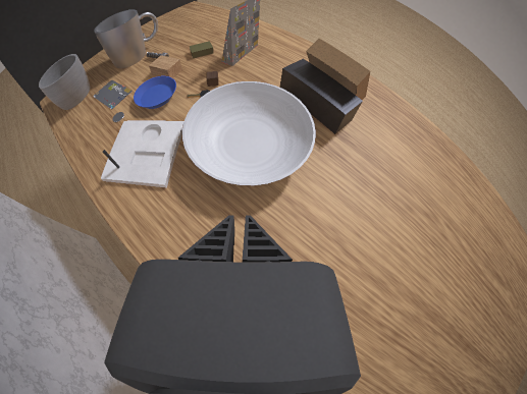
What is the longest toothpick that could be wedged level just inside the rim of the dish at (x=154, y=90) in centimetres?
8
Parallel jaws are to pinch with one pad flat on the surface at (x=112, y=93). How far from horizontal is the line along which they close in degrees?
90
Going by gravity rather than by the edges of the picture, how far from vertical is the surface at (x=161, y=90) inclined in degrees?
89
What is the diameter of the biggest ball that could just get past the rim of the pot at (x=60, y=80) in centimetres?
9
